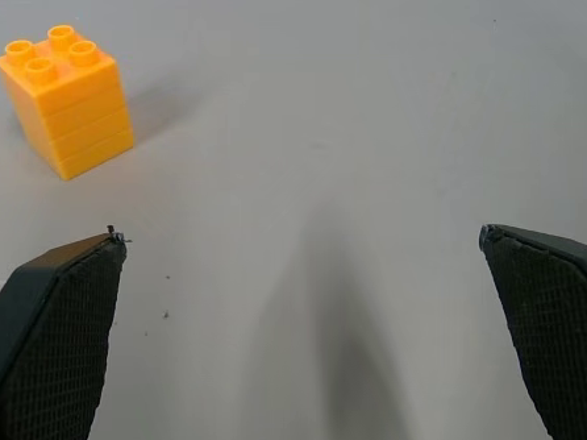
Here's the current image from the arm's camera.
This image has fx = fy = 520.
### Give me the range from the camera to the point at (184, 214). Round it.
18cm

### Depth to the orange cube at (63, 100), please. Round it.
17cm

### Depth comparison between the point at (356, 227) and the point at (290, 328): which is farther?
The point at (356, 227)

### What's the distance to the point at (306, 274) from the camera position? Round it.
16cm

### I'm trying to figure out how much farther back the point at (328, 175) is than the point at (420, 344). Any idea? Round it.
5cm

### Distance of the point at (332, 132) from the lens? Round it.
21cm

